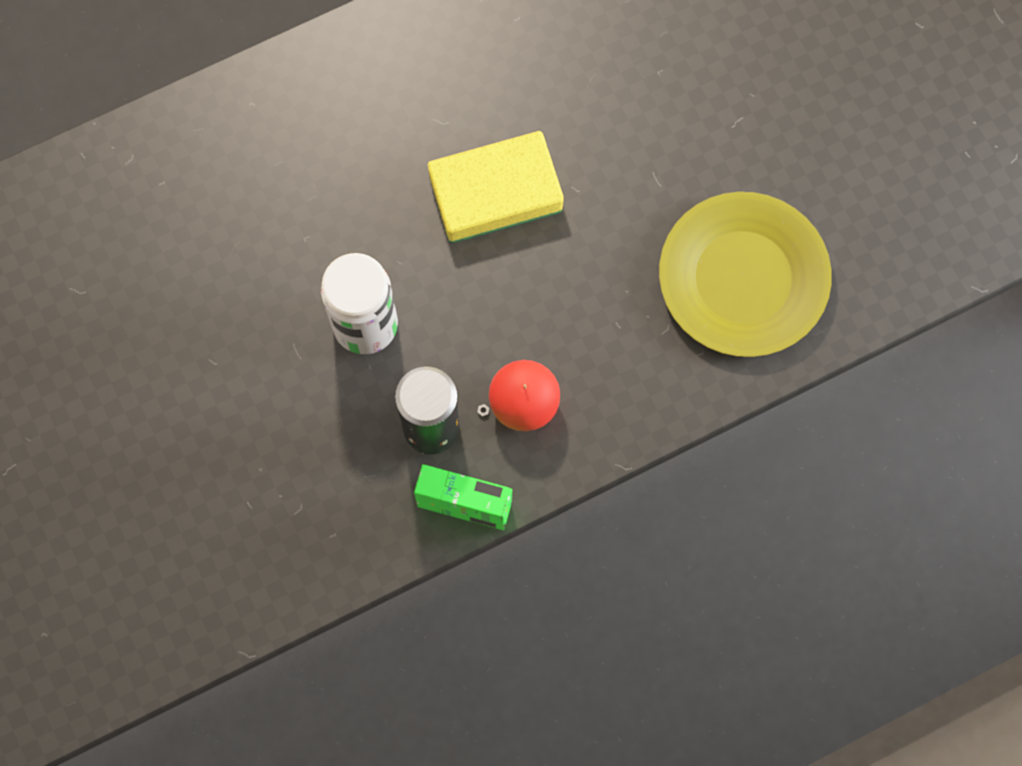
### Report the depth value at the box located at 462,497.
Around 5.1ft.

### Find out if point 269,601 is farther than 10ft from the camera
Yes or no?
No.

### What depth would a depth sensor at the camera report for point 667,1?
Around 5.8ft.

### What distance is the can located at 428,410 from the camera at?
Around 5.0ft.

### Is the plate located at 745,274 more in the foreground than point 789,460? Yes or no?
Yes.

